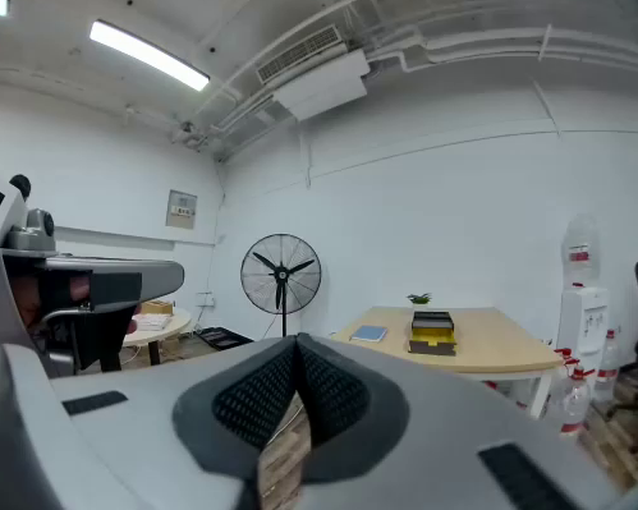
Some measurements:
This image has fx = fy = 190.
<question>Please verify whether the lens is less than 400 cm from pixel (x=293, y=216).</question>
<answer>Yes.</answer>
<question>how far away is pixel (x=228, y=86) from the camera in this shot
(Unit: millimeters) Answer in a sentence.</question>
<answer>Pixel (x=228, y=86) lies at roughly 1573 mm from the camera.</answer>
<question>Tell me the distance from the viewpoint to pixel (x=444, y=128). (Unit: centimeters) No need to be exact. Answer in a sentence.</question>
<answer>The z-distance from the camera to pixel (x=444, y=128) is 139 cm.</answer>
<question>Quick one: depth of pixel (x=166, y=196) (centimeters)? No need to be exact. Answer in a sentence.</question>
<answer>Pixel (x=166, y=196) appears at a camera distance of 214 cm.</answer>
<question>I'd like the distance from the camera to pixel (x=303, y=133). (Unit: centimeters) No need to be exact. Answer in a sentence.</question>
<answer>Pixel (x=303, y=133) appears at a camera distance of 209 cm.</answer>
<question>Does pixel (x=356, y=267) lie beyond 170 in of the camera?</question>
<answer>No.</answer>
